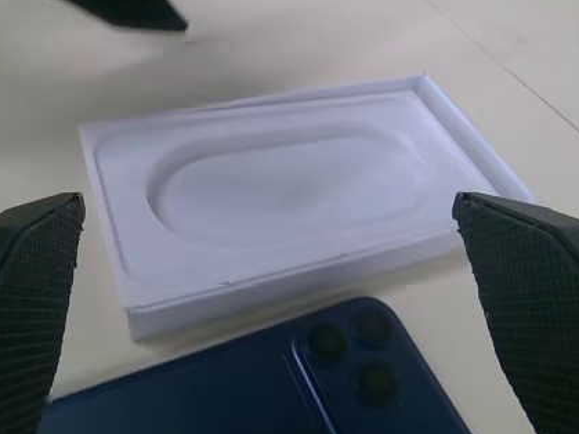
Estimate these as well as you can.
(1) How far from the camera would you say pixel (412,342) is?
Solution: It's about 197 mm away.
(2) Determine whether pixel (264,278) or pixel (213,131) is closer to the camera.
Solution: Pixel (264,278) is in front.
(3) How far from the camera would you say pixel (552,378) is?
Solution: Maybe 80 mm.
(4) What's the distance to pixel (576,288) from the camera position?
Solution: Somewhere near 75 mm.
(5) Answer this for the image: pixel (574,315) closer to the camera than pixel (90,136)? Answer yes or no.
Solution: yes
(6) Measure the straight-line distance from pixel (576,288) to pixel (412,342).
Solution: Roughly 127 mm.
